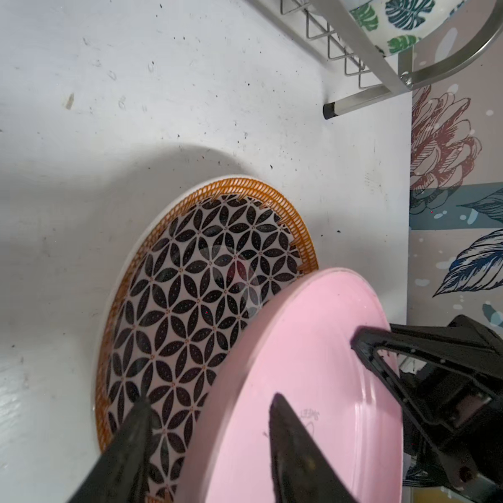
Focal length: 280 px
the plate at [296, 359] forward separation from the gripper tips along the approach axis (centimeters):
6
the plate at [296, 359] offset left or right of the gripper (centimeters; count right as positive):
5
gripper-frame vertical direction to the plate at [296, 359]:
down
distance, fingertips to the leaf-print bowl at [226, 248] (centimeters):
13
